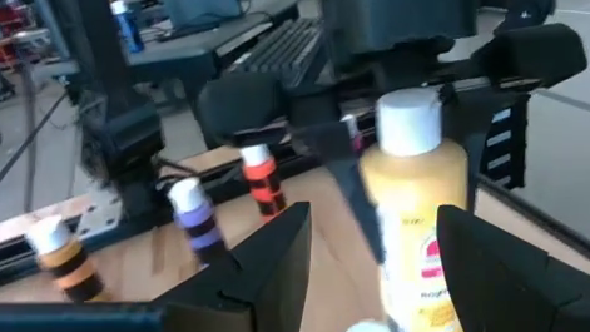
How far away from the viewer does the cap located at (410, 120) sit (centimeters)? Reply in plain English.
Looks like 16.7 centimeters.
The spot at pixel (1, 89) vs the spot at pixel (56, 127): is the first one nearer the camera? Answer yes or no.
No
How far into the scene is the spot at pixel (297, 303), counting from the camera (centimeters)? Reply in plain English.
The spot at pixel (297, 303) sits about 9.1 centimeters away.
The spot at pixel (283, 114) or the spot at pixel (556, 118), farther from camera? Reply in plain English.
It would be the spot at pixel (556, 118).
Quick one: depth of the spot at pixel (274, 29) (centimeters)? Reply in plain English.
I'd say 100.6 centimeters.
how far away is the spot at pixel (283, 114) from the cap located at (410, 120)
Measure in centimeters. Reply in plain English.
They're about 6.2 centimeters apart.
